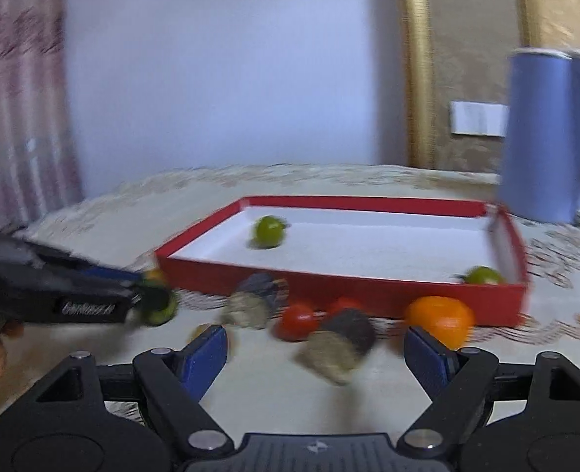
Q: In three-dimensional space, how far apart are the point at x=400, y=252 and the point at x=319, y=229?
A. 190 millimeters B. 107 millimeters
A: B.
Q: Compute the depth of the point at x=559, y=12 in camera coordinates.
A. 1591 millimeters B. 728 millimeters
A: B.
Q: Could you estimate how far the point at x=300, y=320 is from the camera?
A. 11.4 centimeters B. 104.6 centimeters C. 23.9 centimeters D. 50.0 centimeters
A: C.
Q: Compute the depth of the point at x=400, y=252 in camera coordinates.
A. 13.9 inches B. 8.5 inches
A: A.
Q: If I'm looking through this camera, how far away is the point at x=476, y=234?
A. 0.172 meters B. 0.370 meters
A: B.
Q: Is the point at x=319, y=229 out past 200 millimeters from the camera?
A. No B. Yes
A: B.
